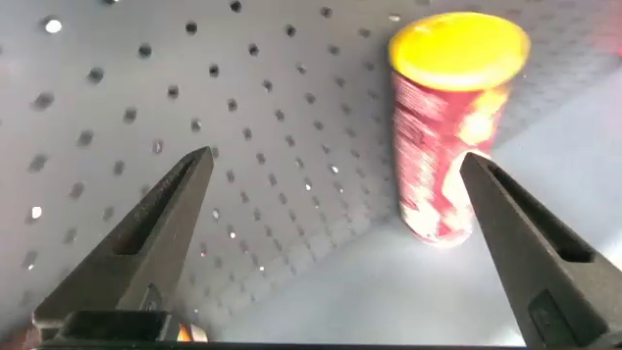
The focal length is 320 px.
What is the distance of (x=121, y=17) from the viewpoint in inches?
5.70

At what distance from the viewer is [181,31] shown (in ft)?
0.521

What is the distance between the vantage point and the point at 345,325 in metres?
0.302

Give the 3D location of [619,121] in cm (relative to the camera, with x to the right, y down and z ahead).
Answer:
(36.7, -6.4, 37.8)

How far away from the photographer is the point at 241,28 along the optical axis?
17.1 centimetres

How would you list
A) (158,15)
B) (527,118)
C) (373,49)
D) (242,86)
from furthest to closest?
1. (527,118)
2. (373,49)
3. (242,86)
4. (158,15)

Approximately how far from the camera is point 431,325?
11.19 inches

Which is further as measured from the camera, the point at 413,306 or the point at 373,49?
the point at 413,306

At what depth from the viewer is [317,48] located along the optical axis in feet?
0.654

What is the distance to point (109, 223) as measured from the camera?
20.2 cm

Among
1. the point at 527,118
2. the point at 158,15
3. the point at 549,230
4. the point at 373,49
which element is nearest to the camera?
the point at 549,230

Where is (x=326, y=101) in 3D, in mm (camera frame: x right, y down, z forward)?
(11, -52, 228)

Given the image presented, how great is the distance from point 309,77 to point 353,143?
0.259 feet

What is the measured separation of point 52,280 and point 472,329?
0.325 m

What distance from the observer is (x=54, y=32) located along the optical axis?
13.7 cm

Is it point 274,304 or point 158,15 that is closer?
point 158,15

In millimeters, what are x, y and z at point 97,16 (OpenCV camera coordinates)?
(-94, -70, 141)

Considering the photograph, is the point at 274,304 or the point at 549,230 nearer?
the point at 549,230

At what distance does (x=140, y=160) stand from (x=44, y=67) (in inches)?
2.49

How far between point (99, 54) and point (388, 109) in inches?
7.87

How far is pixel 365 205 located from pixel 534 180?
0.194 m

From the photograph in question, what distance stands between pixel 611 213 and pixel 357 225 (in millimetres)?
248

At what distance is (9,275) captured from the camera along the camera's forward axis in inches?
7.53
